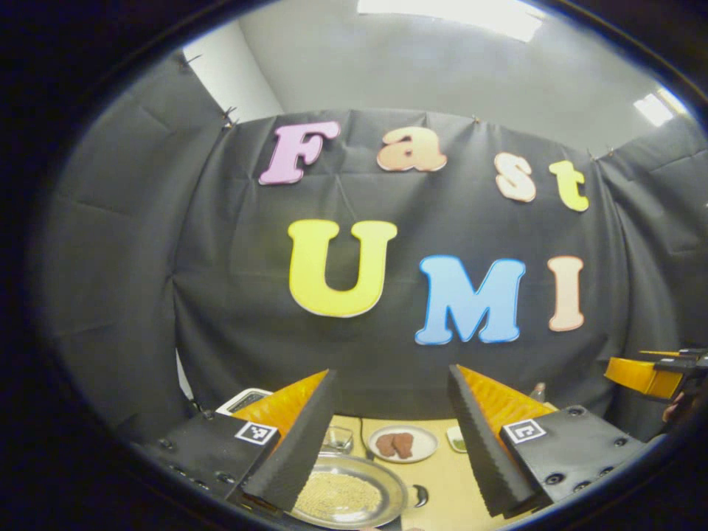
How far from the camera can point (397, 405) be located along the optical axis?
0.68m

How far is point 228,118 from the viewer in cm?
94.5

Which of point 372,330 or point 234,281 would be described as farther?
point 234,281

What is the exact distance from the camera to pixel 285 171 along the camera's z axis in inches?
33.59

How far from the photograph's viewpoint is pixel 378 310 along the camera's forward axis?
0.72 meters

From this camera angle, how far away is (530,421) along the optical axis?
53 mm

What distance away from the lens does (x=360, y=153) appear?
80.9 cm

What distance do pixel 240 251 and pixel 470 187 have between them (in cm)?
88.4

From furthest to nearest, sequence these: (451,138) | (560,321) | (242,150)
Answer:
1. (242,150)
2. (451,138)
3. (560,321)

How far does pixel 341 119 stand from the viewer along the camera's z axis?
0.85 meters

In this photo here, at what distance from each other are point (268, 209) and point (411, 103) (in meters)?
2.08

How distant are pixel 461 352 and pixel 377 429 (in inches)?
17.10

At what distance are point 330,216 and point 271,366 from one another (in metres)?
0.64

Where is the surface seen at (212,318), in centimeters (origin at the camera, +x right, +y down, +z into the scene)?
(-56.9, 22.8, 79.7)

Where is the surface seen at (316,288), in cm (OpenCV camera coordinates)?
(-12.2, 8.4, 75.4)

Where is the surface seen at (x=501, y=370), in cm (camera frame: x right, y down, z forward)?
(50.4, 42.7, 63.6)

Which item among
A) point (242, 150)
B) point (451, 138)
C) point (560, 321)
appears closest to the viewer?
point (560, 321)

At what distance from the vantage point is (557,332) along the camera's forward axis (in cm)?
61.0

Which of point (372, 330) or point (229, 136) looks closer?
point (372, 330)

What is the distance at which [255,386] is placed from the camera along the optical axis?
0.76 m

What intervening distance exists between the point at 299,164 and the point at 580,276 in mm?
1245

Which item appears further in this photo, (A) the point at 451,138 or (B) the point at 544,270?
(A) the point at 451,138

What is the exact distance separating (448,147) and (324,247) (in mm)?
644
